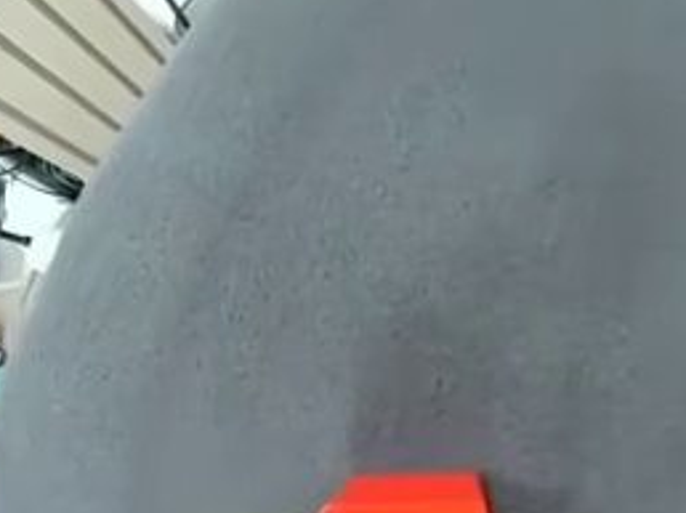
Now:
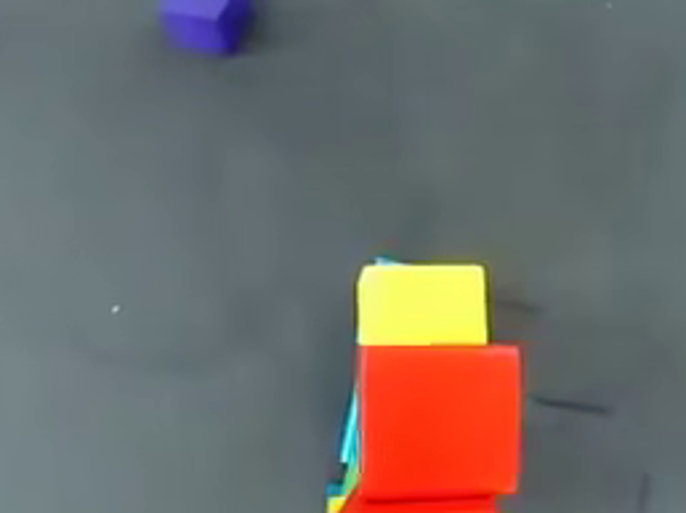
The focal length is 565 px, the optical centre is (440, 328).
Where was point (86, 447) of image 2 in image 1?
out of view
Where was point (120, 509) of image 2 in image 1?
out of view
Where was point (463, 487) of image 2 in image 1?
moved
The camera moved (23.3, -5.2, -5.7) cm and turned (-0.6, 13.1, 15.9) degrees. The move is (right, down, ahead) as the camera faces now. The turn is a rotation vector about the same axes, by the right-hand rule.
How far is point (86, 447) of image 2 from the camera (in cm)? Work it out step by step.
In image 1: out of view, so can't triangulate
Depth: about 19.5 cm
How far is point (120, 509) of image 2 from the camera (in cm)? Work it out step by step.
In image 1: out of view, so can't triangulate
Depth: about 19.6 cm
